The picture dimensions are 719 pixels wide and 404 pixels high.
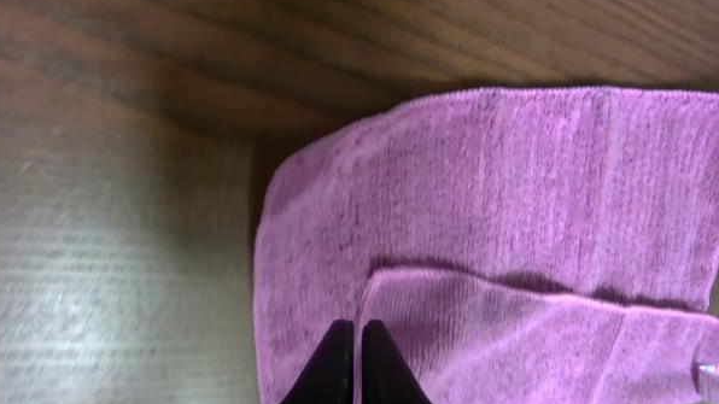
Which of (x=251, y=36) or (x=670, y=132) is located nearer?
(x=251, y=36)

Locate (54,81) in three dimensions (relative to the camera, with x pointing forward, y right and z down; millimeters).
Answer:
(110, -87, -35)

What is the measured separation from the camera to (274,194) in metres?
0.14

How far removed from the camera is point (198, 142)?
12.9cm

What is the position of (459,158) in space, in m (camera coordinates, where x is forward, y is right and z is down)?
(0.169, 0.043, -0.019)

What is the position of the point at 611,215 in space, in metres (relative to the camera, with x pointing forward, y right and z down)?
(0.215, 0.138, 0.007)

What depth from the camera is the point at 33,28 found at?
0.347 ft

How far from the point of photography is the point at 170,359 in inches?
5.51

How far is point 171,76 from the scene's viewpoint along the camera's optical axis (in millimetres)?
122

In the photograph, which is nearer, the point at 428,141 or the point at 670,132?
the point at 428,141

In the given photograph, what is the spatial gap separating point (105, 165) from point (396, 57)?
108mm

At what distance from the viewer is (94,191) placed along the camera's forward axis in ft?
0.39

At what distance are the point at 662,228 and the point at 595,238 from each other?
6.0cm

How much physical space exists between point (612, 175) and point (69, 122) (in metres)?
0.24

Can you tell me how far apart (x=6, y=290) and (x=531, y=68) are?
0.21 m

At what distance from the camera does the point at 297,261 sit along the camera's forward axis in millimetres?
149

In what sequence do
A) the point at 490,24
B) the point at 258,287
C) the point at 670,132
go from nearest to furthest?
the point at 258,287 → the point at 490,24 → the point at 670,132

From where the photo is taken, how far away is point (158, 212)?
128 millimetres

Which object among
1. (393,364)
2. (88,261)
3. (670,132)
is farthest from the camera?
(670,132)

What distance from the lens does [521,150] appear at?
18.2cm

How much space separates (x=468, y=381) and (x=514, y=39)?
166 millimetres

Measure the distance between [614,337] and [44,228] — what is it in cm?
28.5

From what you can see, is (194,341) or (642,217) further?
(642,217)
